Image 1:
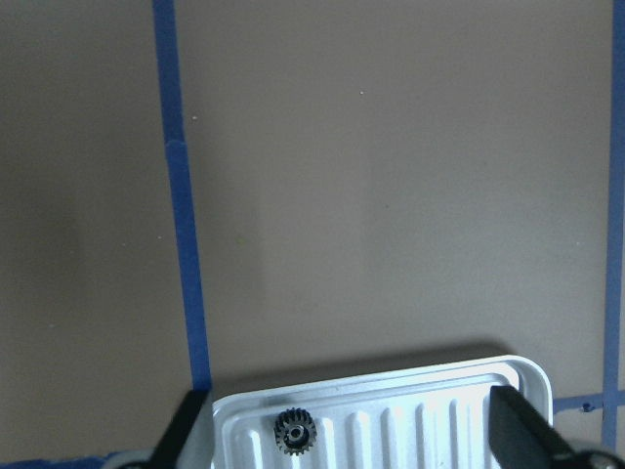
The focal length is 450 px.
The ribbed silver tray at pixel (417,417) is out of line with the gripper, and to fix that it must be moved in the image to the left.
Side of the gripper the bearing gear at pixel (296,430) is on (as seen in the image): left
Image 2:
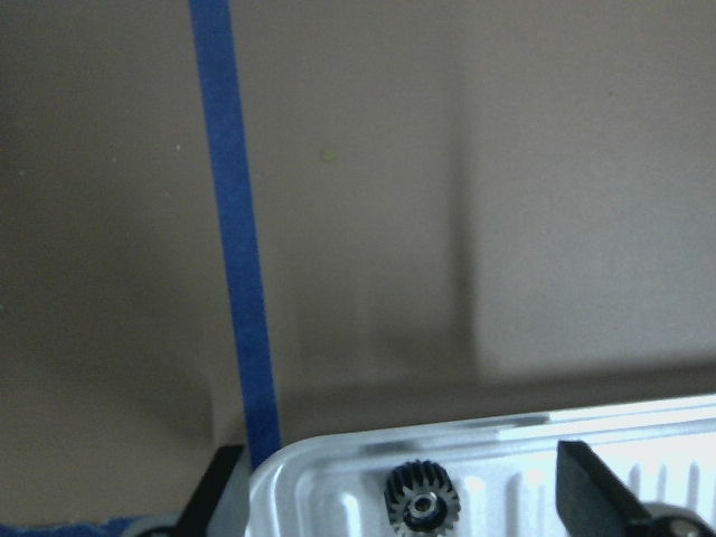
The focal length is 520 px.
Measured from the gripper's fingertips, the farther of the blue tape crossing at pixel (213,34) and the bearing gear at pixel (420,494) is the blue tape crossing.
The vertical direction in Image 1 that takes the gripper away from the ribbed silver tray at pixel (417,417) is up.
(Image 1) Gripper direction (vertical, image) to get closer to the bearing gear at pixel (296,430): down.
